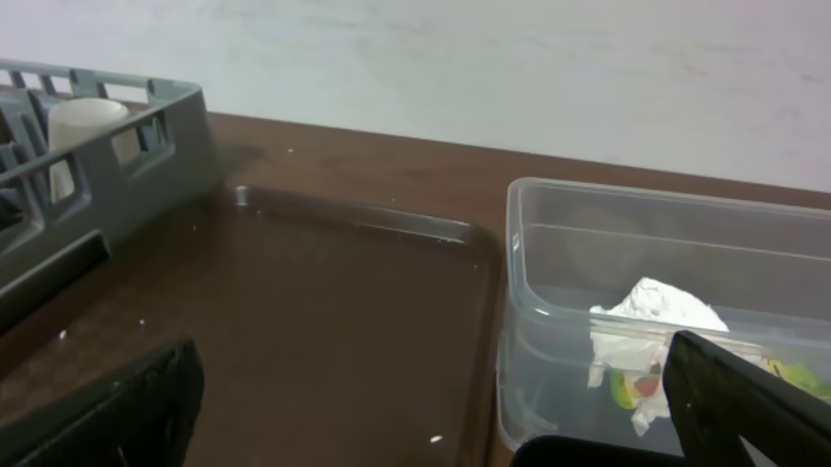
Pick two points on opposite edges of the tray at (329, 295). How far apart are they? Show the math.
Actual span ~ 31.7 cm
Opposite edges: (33, 313), (492, 345)
Span in the image = sqrt((492 - 33)**2 + (345 - 313)**2) = 460 px
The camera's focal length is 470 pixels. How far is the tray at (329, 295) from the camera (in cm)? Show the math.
Distance from the camera = focal length * actual span / span in the image = 470 * 31.7 / 460 = 32.4 cm
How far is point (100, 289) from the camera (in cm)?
34.7
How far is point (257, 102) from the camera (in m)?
0.659
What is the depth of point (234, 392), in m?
0.280
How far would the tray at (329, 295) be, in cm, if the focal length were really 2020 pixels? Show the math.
Distance from the camera = focal length * actual span / span in the image = 2020 * 31.7 / 460 = 139.2 cm
